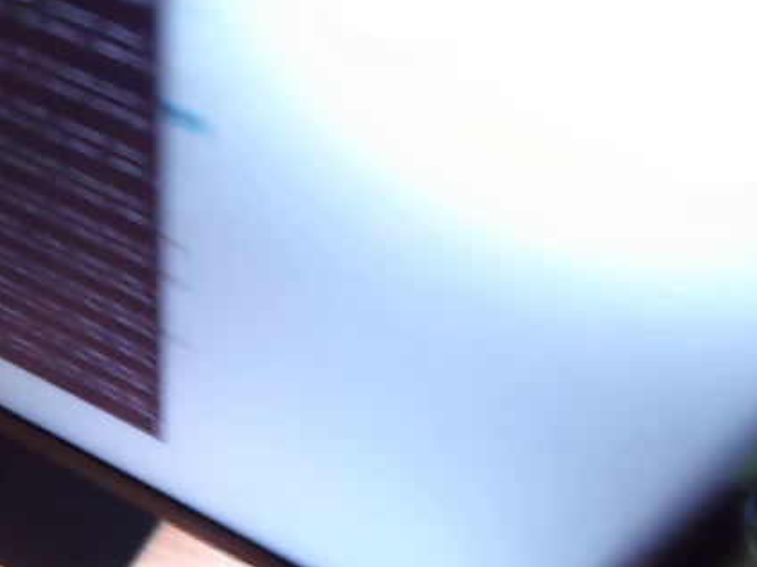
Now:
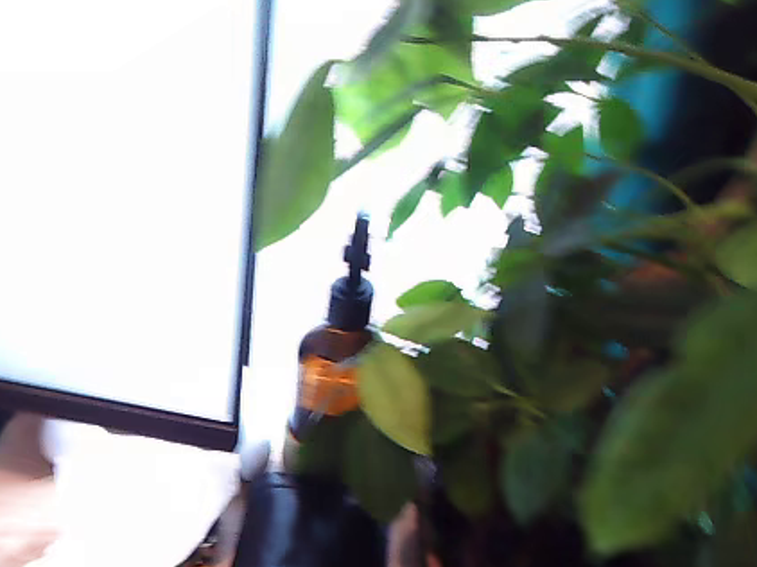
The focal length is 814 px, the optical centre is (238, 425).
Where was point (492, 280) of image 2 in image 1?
out of view
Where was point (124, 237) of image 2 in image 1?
[438, 490]
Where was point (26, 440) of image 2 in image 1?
hidden
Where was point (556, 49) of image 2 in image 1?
out of view
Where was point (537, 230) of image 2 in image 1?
out of view
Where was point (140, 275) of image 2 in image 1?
[446, 527]
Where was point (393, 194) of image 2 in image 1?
out of view
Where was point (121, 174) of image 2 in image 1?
[462, 436]
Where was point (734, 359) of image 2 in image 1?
out of view
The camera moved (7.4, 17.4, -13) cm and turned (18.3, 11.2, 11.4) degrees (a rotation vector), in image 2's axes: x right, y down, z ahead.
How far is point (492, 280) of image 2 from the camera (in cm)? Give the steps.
Match in image 1: out of view, so can't triangulate
Depth by eye ≈ 37.4 cm
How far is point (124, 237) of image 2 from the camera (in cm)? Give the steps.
Match in image 1: (438, 490)
Lens distortion: small
With the camera's turn undone = (438, 490) rotated by (-18.3, -11.2, -11.4) degrees = (319, 733)
Disparity in y = 733 − 237 = 496 px
Pixels from centre = 733 − 425 = 308 px
Depth = (focal length × move down − pixels from centre × move ahead) ÷ disparity = (814 × 17.4 − 308 × (-13)) ÷ 496 = (14163.6 − (-4004)) ÷ 496 = 18167.6 ÷ 496 = 36.6 cm
